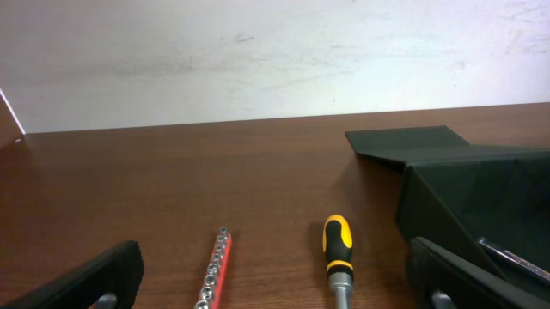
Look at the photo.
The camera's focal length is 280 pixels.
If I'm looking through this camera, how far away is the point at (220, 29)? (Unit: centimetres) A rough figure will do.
53 cm.
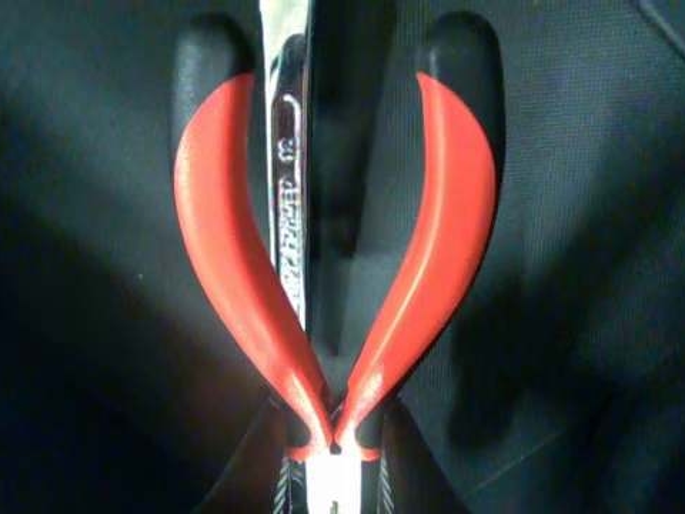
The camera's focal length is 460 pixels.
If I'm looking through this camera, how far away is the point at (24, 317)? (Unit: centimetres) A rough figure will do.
14 cm.
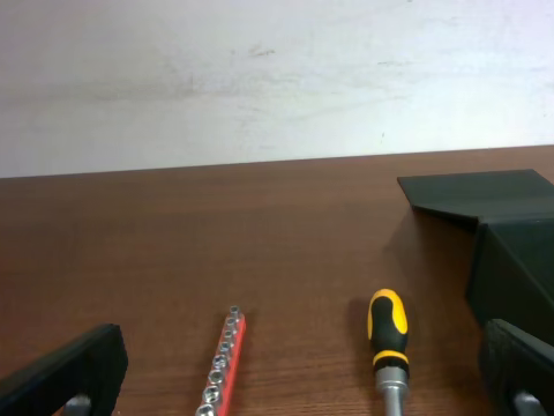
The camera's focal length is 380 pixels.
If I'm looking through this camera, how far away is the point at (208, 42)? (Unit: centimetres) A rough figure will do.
53 cm.
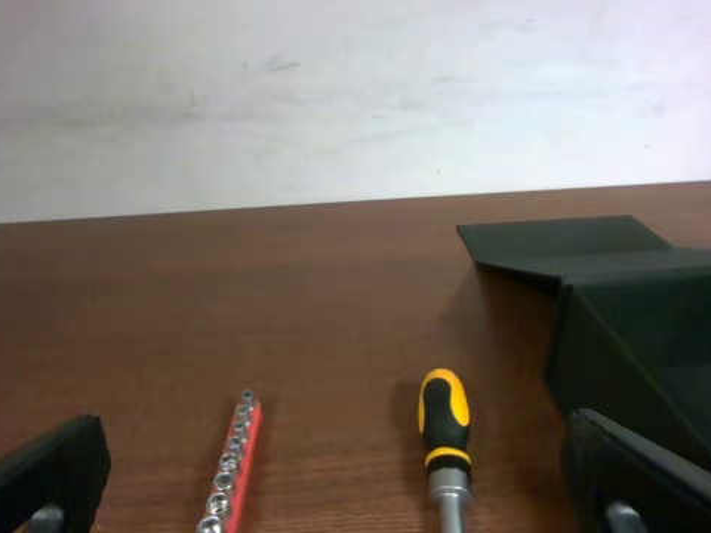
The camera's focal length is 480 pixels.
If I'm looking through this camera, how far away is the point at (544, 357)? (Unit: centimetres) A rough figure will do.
36 cm.
